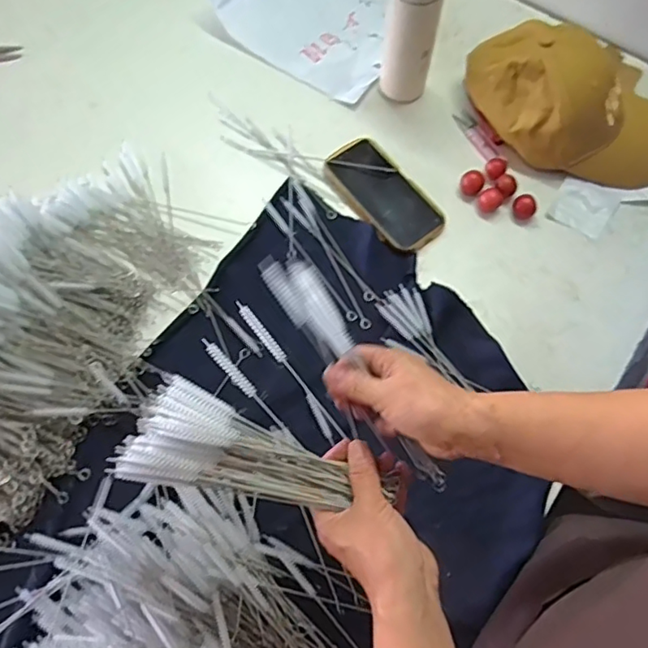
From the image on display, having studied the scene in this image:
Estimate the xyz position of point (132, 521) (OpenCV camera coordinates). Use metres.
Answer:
(-0.182, 0.188, 0.541)

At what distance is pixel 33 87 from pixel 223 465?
64.0 centimetres

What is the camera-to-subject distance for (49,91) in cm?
77.3

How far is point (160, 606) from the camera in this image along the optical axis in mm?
512

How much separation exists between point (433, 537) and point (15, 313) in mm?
485

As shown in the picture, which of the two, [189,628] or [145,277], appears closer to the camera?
[189,628]

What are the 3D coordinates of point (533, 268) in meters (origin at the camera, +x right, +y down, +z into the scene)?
(0.258, -0.068, 0.699)

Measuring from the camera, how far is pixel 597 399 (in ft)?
1.194

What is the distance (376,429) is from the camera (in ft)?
1.474

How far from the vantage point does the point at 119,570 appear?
51.1 centimetres

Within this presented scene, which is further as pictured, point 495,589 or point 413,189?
point 413,189

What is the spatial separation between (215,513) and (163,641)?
119 millimetres

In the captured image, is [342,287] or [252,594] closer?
[252,594]

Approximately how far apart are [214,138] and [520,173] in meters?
0.400

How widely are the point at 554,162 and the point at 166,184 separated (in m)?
0.492

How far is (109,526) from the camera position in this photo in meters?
0.532

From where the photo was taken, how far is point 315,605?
54.9 centimetres

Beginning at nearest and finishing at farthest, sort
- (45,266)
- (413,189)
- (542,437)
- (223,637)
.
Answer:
(542,437) < (223,637) < (45,266) < (413,189)

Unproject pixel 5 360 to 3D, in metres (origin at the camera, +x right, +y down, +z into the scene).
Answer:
(-0.318, 0.036, 0.568)

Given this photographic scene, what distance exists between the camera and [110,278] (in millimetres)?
648

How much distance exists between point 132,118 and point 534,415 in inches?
25.51

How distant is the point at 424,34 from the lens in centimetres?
68.8

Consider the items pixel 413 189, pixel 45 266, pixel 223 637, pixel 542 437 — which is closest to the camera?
pixel 542 437
